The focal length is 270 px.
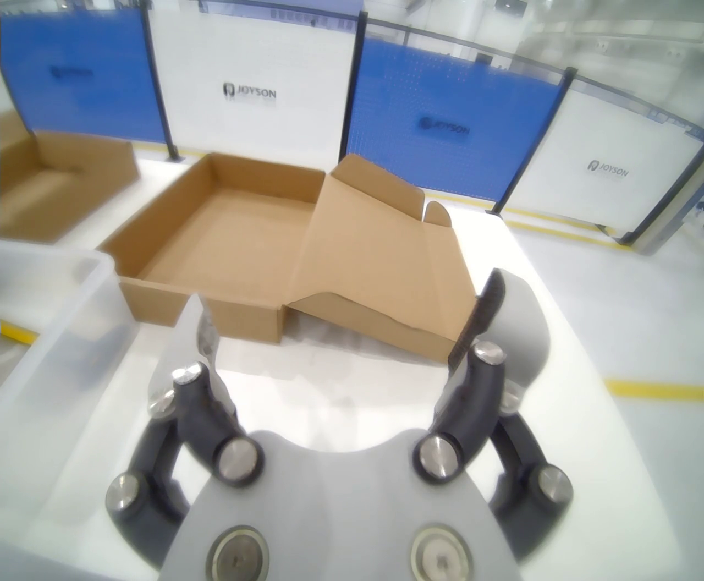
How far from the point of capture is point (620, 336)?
163.6 cm

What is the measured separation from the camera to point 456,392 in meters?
0.075

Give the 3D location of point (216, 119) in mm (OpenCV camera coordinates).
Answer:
(-1053, -1318, 2089)

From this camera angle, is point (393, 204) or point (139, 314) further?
point (393, 204)

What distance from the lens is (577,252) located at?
2.286m

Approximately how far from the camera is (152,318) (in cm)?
27.8

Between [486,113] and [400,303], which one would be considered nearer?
[400,303]

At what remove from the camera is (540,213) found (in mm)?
2529

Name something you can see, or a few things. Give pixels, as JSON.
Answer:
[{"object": "bin", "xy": [59, 308]}]

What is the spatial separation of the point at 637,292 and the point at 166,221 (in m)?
3.155

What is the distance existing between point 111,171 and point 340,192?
39.0cm

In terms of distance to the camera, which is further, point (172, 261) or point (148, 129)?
point (148, 129)

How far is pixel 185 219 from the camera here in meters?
0.419

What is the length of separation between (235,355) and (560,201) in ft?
10.364

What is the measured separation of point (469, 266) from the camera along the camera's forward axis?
18.03 inches

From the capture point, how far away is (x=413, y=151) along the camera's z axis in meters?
2.169

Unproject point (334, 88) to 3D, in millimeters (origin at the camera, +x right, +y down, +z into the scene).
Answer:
(-95, -1418, 1895)

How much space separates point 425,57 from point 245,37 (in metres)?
1.242
